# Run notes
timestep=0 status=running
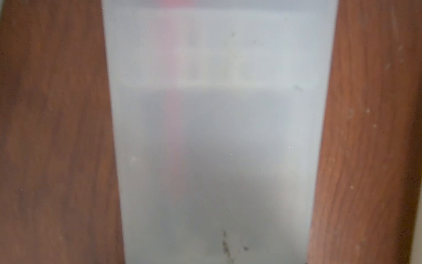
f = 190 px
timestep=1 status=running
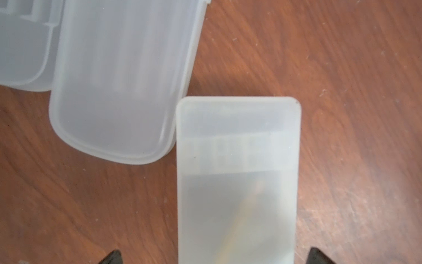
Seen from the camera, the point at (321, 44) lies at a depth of 5 inches.
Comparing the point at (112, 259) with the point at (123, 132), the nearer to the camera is the point at (112, 259).
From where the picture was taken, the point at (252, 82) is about 5 inches away.
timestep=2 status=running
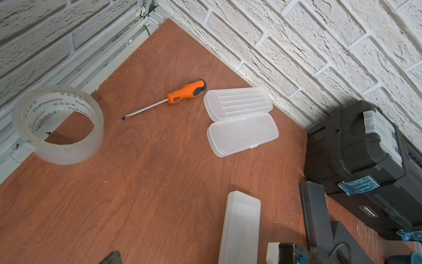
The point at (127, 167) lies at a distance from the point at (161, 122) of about 4 inches.
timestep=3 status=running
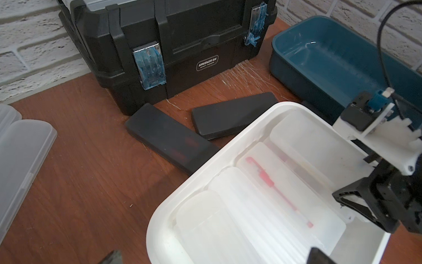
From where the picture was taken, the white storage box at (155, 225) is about 9 inches away.
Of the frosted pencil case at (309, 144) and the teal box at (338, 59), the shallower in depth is the frosted pencil case.
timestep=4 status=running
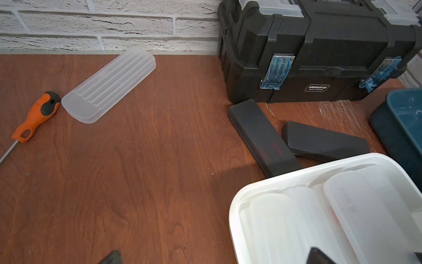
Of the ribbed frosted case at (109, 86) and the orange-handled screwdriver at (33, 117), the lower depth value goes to the orange-handled screwdriver.
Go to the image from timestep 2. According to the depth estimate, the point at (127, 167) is 12 inches from the camera.
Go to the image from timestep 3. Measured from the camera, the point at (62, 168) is 14 inches away.
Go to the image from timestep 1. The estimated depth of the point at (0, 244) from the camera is 5 inches.
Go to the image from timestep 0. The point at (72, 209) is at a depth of 4 inches.
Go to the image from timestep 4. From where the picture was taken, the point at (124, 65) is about 18 inches away.
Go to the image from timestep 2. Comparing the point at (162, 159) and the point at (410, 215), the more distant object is the point at (410, 215).
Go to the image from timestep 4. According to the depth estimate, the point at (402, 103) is 19 inches from the camera.
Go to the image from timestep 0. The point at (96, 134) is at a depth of 3 inches.
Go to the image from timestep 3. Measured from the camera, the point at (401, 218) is 8 inches away.
